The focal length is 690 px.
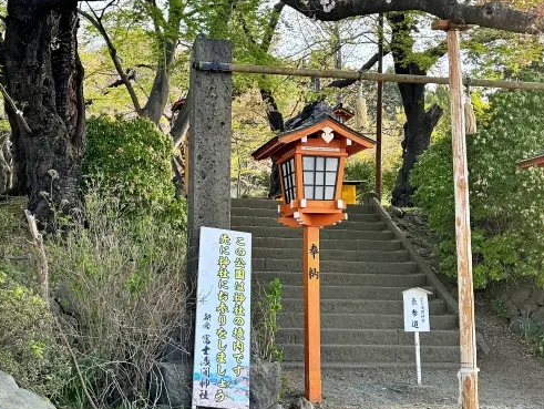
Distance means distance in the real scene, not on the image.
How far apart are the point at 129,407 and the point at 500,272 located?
635cm

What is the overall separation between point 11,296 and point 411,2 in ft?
15.8

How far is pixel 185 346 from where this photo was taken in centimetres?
562

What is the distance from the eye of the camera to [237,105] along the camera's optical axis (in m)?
18.1

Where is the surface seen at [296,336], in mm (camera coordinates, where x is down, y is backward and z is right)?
(1725, -9070, 313)

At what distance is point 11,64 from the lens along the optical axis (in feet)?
30.3

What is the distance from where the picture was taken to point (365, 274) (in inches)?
422

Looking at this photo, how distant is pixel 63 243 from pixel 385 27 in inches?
333

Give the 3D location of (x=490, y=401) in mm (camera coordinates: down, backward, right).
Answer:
(2055, -7377, 2265)

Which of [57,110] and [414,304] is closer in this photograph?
[414,304]

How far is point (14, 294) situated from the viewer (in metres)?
4.54

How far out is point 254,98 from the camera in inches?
713

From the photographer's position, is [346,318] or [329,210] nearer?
[329,210]

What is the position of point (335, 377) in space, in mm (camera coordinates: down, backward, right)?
(2026, -8163, 733)

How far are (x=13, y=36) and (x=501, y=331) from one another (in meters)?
7.97

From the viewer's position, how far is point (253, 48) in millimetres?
10993

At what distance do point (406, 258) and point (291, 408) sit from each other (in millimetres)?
5449

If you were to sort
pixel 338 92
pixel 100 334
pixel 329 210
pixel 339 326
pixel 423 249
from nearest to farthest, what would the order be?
pixel 100 334 < pixel 329 210 < pixel 339 326 < pixel 423 249 < pixel 338 92

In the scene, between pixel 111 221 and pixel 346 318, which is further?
pixel 346 318

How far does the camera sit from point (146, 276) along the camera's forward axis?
19.2ft

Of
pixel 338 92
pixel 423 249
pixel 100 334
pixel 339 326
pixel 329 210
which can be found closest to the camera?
pixel 100 334

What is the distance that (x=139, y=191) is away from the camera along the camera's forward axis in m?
9.68

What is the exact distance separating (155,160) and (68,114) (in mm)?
1415
